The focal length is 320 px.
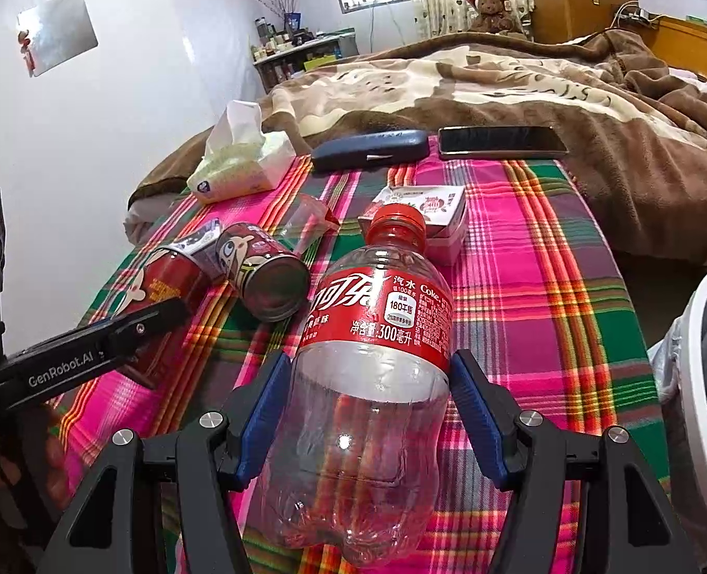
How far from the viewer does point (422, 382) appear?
0.097 metres

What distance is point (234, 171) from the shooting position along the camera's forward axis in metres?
0.369

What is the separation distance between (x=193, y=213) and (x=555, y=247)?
1.471 feet

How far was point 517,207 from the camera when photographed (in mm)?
244

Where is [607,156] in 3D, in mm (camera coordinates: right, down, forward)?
(444, -227, 395)

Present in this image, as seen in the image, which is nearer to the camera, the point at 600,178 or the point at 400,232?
the point at 400,232

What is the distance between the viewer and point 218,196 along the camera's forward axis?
1.317 feet

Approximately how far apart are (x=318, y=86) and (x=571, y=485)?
128.7cm

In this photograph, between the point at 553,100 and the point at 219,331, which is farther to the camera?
the point at 553,100

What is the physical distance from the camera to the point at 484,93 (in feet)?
2.088

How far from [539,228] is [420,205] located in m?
0.100

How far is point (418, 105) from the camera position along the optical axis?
1.702 ft

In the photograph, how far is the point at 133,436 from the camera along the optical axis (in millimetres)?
64

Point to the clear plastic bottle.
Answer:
(374, 374)

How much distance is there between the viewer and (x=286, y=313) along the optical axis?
22.5 centimetres

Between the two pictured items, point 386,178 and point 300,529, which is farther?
point 386,178

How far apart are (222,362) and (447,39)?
5.048 ft

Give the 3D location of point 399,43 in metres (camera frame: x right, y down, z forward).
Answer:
(0.344, -1.902, 1.949)
